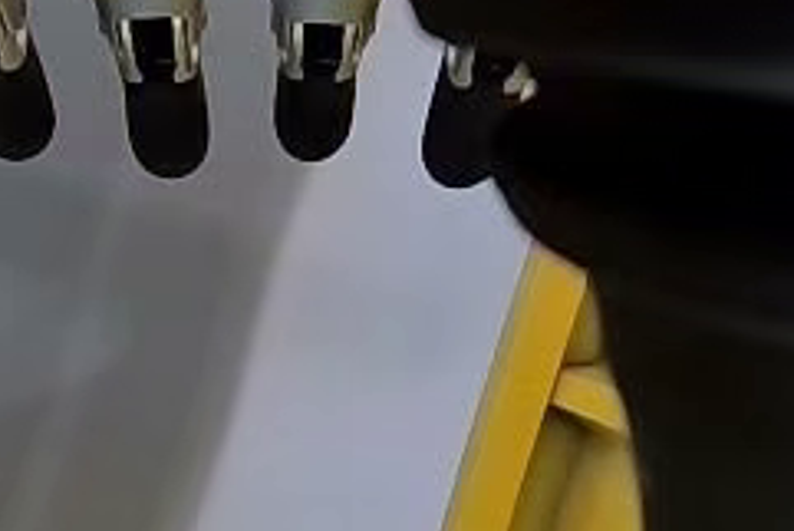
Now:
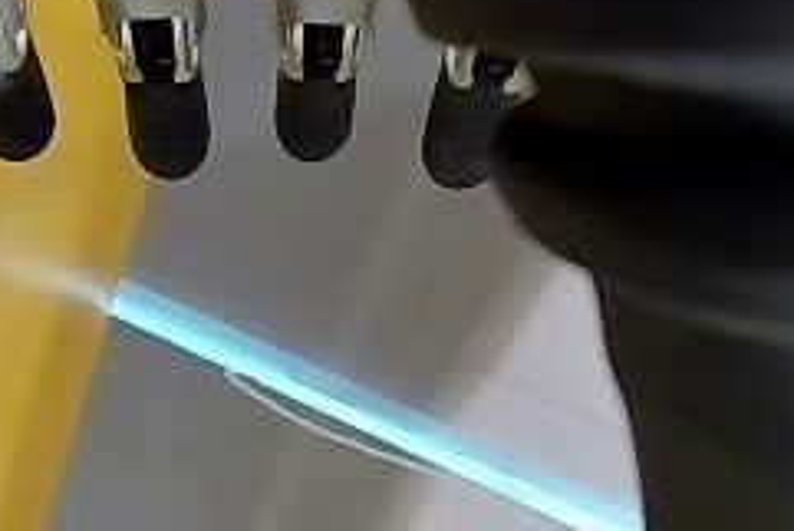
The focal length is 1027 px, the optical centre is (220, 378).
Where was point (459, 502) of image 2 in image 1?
out of view
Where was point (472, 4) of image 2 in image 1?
on the gripper
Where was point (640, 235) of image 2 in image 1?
on the gripper
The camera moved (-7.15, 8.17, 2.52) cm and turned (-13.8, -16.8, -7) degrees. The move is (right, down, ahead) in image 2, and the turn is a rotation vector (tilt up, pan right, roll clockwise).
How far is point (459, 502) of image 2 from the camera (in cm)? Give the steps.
Match in image 1: out of view, so can't triangulate
Estimated depth ≈ 98.8 cm
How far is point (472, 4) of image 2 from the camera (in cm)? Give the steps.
Match in image 1: it moves with the camera, so can't triangulate
Estimated depth ≈ 6.2 cm
